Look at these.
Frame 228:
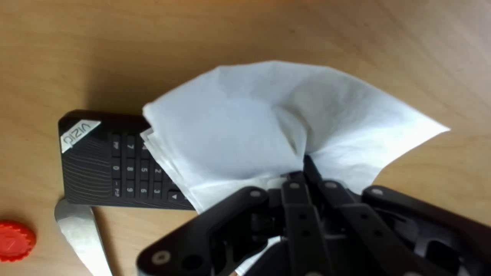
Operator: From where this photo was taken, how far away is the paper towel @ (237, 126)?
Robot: approx. 15.7 centimetres
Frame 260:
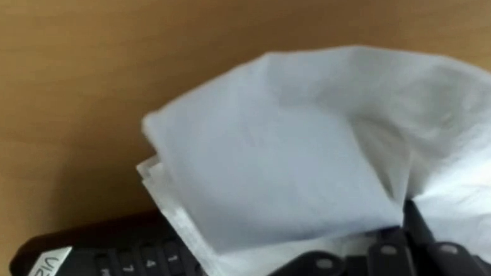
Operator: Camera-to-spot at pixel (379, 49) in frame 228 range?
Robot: approx. 17.9 centimetres
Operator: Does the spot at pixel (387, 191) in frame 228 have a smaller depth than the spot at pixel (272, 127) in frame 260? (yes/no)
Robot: yes
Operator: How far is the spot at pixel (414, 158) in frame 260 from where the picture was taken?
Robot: approx. 14.9 centimetres
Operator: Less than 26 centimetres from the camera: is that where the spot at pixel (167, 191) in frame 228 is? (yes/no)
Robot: yes
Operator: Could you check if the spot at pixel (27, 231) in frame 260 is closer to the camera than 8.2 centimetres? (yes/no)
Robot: no
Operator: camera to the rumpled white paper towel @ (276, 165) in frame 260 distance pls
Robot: approx. 15.6 centimetres
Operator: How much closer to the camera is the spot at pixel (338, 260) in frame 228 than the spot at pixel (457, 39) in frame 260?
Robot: 9.1 centimetres
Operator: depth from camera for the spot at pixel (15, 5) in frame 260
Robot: approx. 16.3 centimetres
